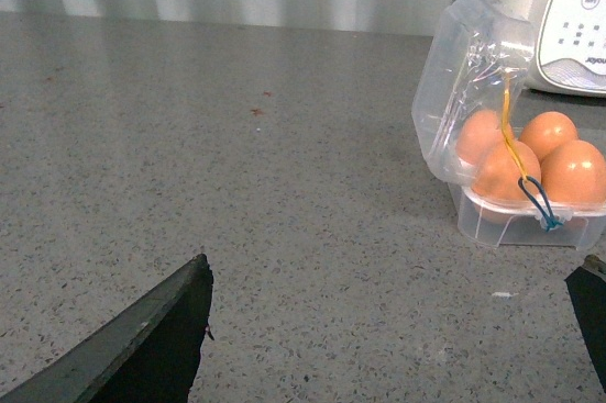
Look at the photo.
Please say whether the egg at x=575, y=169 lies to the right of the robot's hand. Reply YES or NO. YES
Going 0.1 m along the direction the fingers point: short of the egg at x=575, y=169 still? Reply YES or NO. YES
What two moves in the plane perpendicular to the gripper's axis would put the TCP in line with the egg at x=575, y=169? 0.125 m right / 0.056 m down
